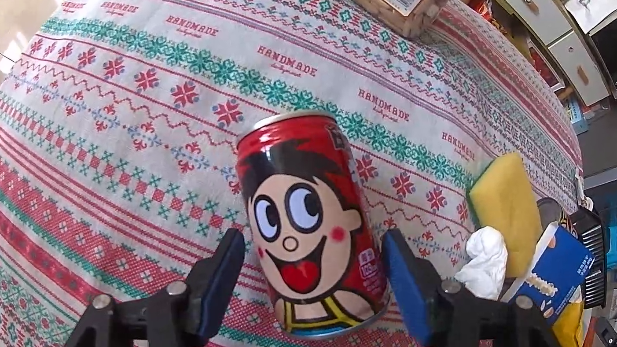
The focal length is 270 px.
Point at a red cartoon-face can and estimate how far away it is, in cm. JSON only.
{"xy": [313, 238], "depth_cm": 8.9}
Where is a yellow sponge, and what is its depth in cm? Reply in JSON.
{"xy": [503, 201], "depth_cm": 15.4}
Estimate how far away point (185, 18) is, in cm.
14.8
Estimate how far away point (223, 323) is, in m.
0.111
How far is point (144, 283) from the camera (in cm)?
10.5
